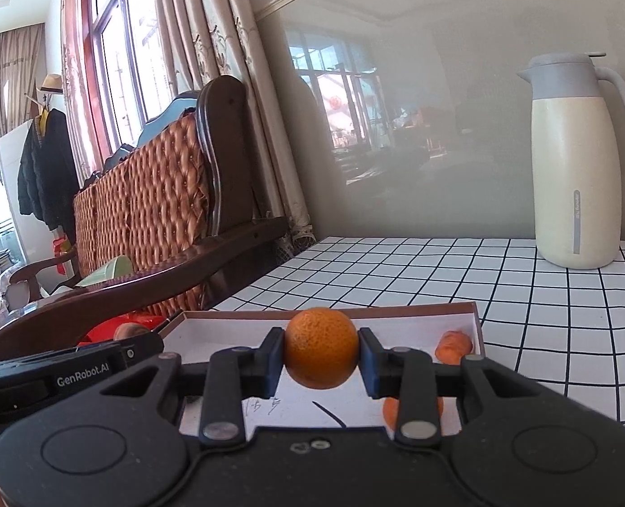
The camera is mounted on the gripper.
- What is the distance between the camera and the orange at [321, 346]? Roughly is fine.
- 12 cm from the camera.
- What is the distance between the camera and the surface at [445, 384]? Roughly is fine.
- 8 cm from the camera.
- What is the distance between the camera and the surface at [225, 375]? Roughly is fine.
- 8 cm from the camera.
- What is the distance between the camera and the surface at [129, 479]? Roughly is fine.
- 4 cm from the camera.
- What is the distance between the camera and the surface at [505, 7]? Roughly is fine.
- 35 cm from the camera.
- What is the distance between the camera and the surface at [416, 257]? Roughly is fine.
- 50 cm from the camera.
